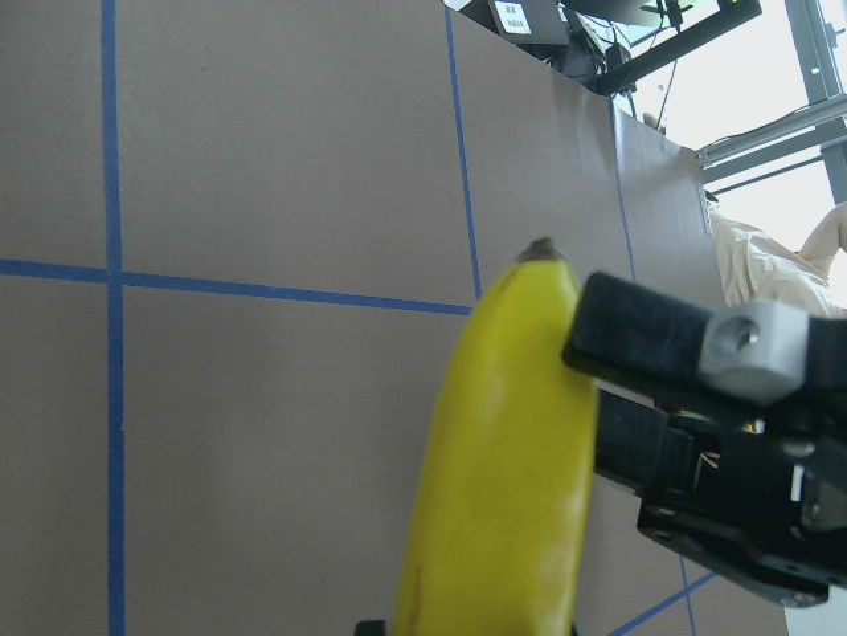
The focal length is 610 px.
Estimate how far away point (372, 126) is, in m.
0.636
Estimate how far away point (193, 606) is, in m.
0.421
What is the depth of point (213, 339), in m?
0.469
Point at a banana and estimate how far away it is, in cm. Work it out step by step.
Pixel: (500, 506)
Edges: (430, 431), (594, 455)
Apparent size = √((594 - 430)² + (455 - 431)²) = 166 px
True size ≈ 4.1 cm
Depth = focal length · true size / apparent size = 610 · 4.1 / 166 = 15.1 cm
